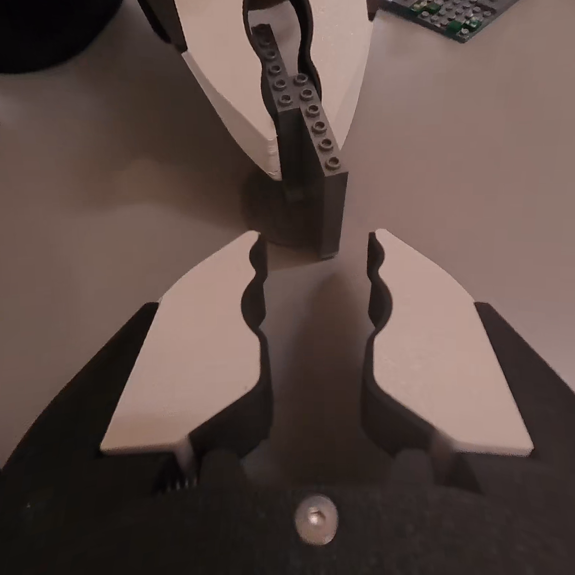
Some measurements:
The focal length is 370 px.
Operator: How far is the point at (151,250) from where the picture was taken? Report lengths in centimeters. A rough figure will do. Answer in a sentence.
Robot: The point at (151,250) appears at a camera distance of 20 cm.
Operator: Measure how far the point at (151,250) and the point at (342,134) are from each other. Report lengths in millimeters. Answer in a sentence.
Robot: The actual distance between the point at (151,250) and the point at (342,134) is close to 115 mm.
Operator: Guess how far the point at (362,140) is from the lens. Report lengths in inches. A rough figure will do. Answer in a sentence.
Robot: From where the picture was taken, the point at (362,140) is about 8 in away.
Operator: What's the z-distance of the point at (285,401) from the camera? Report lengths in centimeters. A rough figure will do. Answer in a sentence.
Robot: From the lens, the point at (285,401) is about 16 cm away.
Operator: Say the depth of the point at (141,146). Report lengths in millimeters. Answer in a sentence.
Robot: In camera coordinates, the point at (141,146) has a depth of 231 mm.
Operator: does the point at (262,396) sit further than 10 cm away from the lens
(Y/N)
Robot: N.
